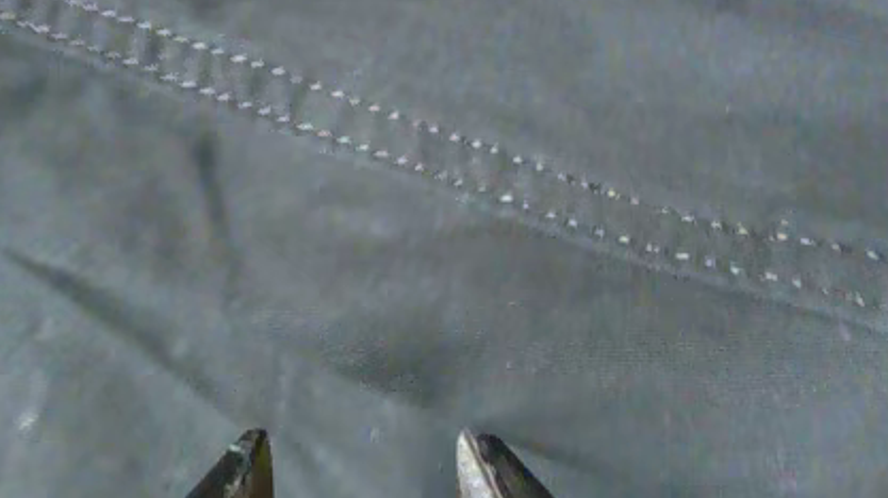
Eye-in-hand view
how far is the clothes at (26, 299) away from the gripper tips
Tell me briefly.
Right now, the clothes at (26, 299) is 10.4 centimetres from the gripper tips.
